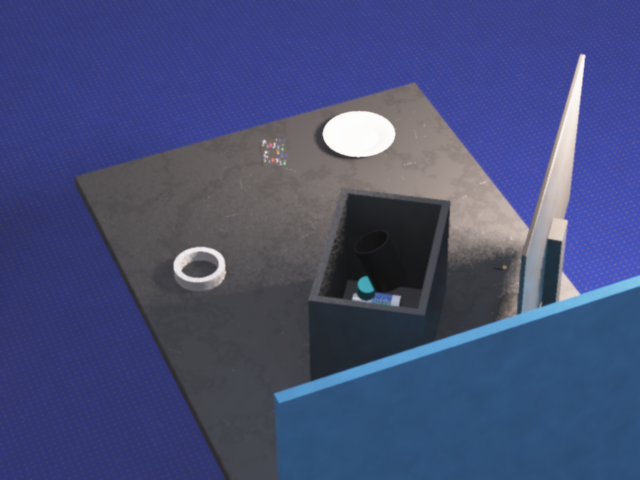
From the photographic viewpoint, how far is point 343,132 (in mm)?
3731

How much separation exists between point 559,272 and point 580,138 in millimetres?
1779

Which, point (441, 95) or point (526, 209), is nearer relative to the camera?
point (526, 209)

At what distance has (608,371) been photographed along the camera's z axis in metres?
2.806

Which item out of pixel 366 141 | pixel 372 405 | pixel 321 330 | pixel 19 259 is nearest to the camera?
pixel 372 405

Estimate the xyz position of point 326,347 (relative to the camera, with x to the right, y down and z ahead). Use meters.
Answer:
(0.011, 0.187, 3.119)

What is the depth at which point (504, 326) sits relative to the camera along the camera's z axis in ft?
8.663

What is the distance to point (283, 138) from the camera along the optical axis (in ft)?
12.219

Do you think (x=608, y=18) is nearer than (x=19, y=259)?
No

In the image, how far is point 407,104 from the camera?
3805mm

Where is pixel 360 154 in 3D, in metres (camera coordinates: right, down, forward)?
(0.083, -0.175, 3.662)

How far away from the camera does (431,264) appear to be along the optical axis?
311.3 centimetres

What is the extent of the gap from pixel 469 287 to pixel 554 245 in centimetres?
34.3

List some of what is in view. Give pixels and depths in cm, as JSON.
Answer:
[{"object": "cylinder", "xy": [365, 289], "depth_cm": 327.5}]

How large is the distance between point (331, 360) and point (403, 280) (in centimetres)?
21.5

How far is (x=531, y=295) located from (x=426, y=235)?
361mm

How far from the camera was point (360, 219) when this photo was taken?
3.293 metres

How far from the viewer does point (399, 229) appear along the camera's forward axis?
3290mm
